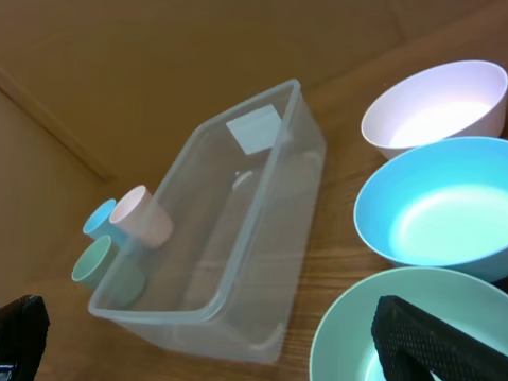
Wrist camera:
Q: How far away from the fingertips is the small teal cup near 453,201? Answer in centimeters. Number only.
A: 28.2
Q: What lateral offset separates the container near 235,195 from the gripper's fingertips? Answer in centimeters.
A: right by 4.2
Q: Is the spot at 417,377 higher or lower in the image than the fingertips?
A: lower
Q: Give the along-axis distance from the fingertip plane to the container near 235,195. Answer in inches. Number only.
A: 15.4
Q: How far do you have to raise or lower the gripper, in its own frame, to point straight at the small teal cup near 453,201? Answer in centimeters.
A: down by 5.6
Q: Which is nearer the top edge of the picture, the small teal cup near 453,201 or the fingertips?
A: the small teal cup near 453,201
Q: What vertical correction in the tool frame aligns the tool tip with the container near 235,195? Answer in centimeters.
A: down by 15.0
